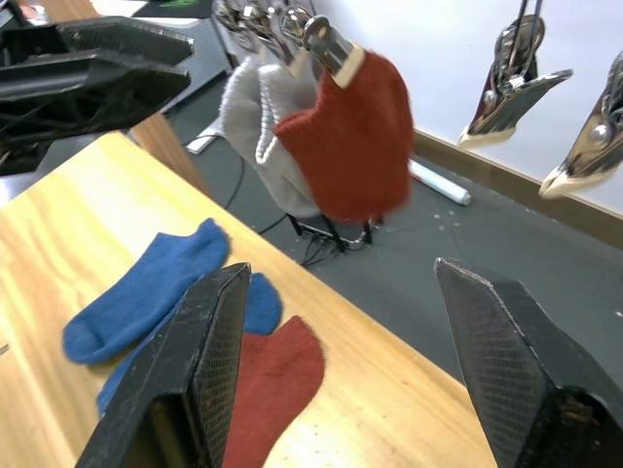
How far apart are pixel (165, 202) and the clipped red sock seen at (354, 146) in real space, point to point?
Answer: 29.4 centimeters
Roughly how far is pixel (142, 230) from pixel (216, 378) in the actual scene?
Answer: 40.8 centimeters
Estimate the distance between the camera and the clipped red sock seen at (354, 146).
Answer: 24.5 centimeters
